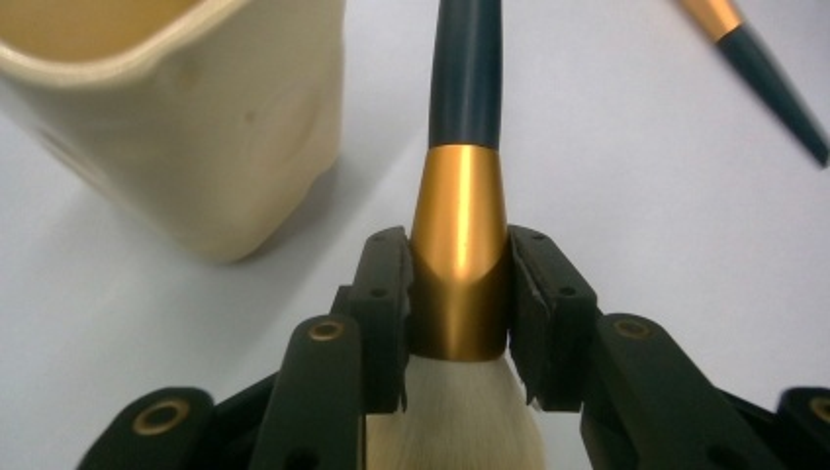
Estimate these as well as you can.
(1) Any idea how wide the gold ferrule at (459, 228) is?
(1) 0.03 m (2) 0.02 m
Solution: 2
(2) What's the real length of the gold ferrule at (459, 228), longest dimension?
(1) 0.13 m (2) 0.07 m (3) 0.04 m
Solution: 3
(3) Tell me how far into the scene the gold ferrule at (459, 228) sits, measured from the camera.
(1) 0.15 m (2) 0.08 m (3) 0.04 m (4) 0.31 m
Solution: 2
